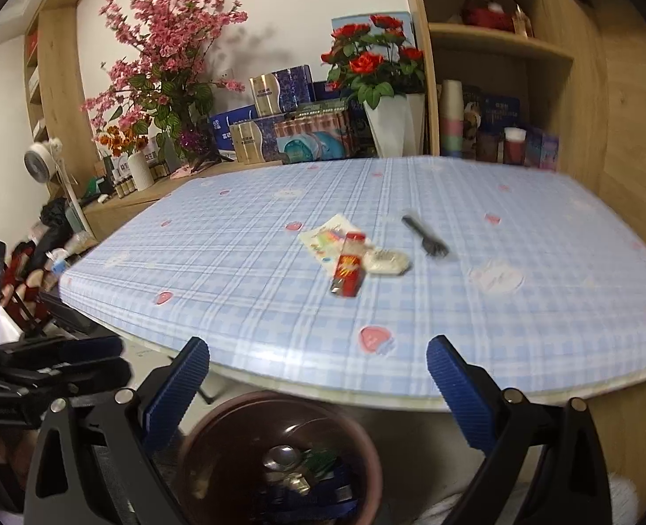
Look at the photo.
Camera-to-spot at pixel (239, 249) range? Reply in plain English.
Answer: The camera sees the spot at pixel (239, 249) at a depth of 0.365 m.
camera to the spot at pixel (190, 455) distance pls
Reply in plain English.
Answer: The photo places the spot at pixel (190, 455) at a depth of 0.264 m.
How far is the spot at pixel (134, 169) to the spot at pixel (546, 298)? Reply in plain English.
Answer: Measured point to point, the spot at pixel (134, 169) and the spot at pixel (546, 298) are 1.499 m apart.
